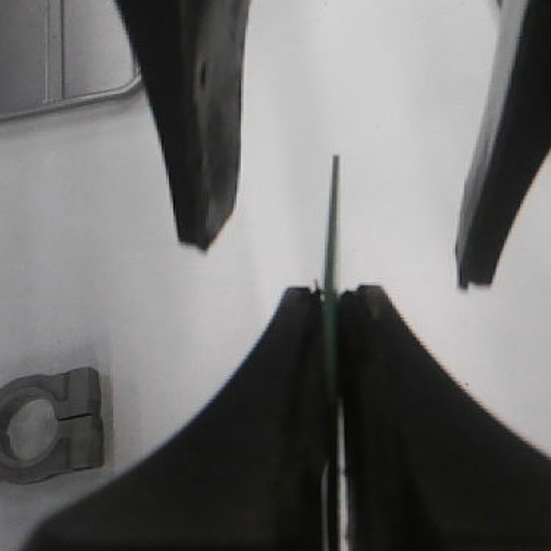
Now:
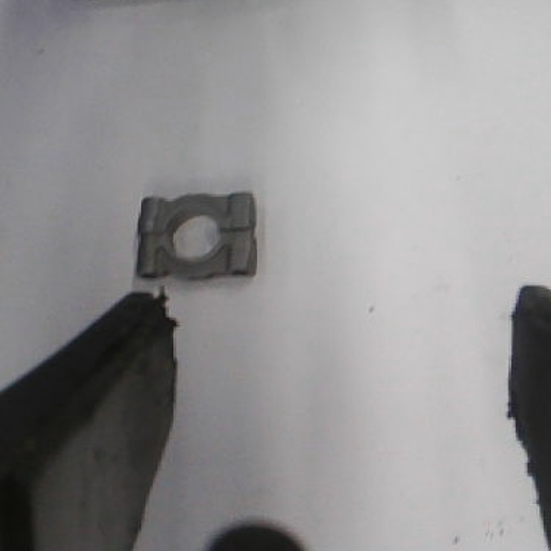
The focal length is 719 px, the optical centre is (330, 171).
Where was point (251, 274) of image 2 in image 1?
[99, 464]
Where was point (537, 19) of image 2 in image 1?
[391, 120]
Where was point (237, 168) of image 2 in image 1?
[77, 333]
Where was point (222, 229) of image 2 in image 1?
[59, 418]
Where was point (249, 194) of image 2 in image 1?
[88, 368]
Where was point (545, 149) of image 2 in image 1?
[413, 268]
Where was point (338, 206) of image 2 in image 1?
[194, 365]
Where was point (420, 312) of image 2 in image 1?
hidden
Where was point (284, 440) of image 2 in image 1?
out of view
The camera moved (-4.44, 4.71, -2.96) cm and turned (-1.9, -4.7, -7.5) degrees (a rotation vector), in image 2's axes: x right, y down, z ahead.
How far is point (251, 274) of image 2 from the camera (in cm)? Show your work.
Same point in image 1: (99, 464)
Lens distortion: small
Corrected for the turn = (99, 464) rotated by (1.9, 4.7, 7.5) degrees = (132, 402)
Disparity in y = 402 - 274 = 128 px
Pixels from centre = 402 - 171 = 231 px
Depth = (focal length × move down - pixels from centre × move ahead) / disparity = (719 × 4.71 - 231 × (-2.96)) / 128 = (3386.49 - (-683.76)) / 128 = 4070.25 / 128 = 31.8 cm
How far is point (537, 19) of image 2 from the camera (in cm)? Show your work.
Same point in image 1: (391, 120)
Lens distortion: small
Corrected for the turn = (391, 120) rotated by (1.9, 4.7, 7.5) degrees = (459, 108)
Disparity in y = 108 - 19 = 89 px
Pixels from centre = 108 - 171 = -63 px
Depth = (focal length × move down - pixels from centre × move ahead) / disparity = (719 × 4.71 - (-63) × (-2.96)) / 89 = (3386.49 - 186.48) / 89 = 3200.01 / 89 = 36.0 cm
